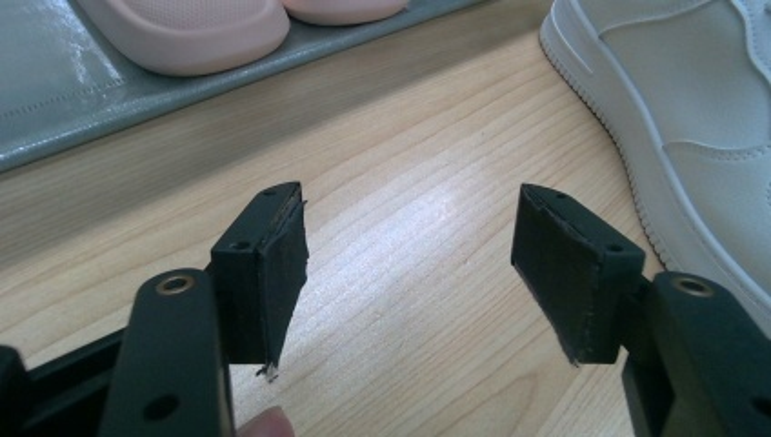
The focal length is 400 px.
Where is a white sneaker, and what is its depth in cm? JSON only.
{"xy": [662, 60], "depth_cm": 20.1}
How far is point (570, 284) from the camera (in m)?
0.083
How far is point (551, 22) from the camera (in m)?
0.272
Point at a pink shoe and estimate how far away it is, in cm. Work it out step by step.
Position in the image: (182, 37)
Endpoints: (108, 38), (284, 38)
Apparent size = 284 - 108 = 176 px
Physical size ≈ 8.3 cm
Depth = focal length × physical size / apparent size = 400 × 8.3 / 176 = 18.9 cm
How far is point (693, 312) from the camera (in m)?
0.062
